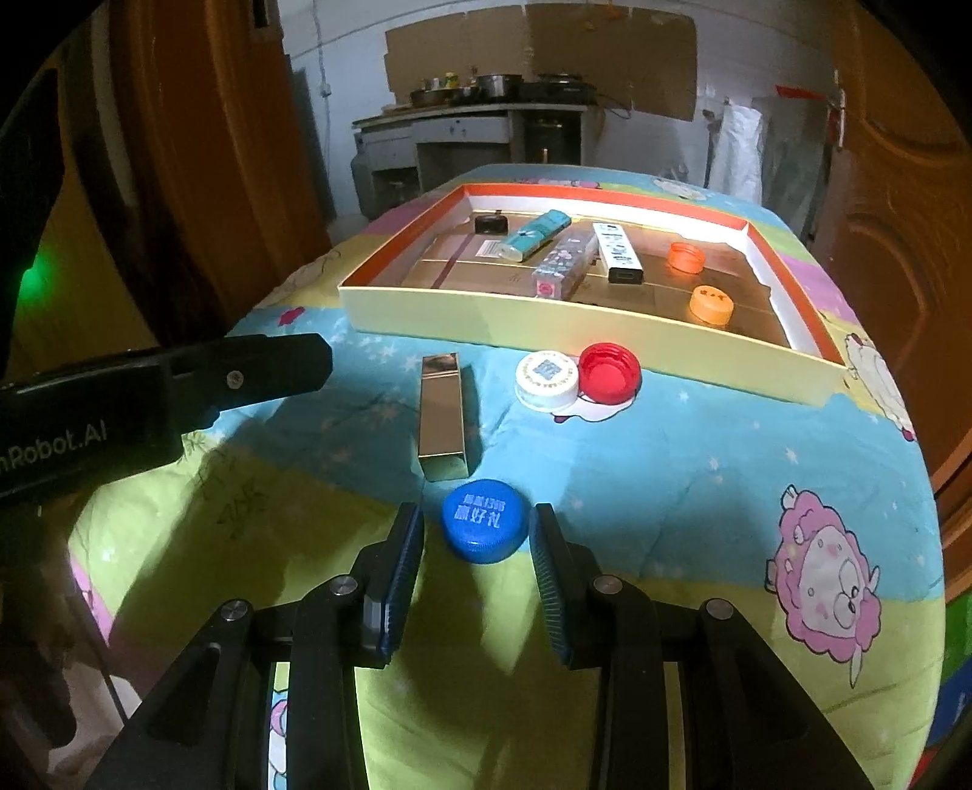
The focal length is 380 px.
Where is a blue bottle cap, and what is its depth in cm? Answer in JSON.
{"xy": [483, 522], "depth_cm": 11.9}
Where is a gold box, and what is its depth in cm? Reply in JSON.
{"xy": [443, 417], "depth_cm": 15.3}
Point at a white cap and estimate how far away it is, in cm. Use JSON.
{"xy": [545, 379], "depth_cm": 16.7}
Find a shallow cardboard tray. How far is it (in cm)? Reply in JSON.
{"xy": [480, 315], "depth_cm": 18.8}
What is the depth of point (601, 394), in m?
0.164
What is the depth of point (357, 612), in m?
0.072
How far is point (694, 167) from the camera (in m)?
1.412
